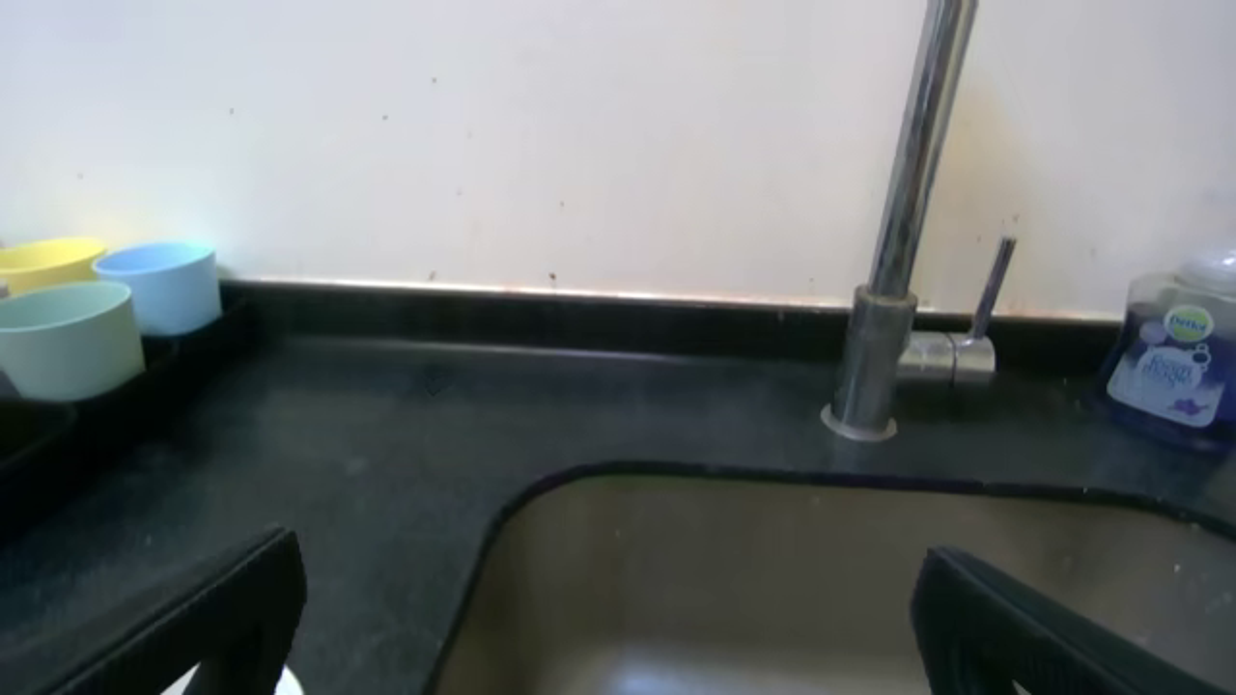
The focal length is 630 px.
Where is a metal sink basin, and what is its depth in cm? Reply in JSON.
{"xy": [671, 585], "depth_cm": 30.5}
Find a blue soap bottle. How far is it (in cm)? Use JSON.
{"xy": [1169, 369], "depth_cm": 39.2}
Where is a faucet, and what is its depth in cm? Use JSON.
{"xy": [891, 354], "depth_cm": 38.2}
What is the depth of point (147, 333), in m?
0.435
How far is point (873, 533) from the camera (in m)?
0.334
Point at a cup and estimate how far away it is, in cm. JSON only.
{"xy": [168, 277], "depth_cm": 43.6}
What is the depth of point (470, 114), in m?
0.452
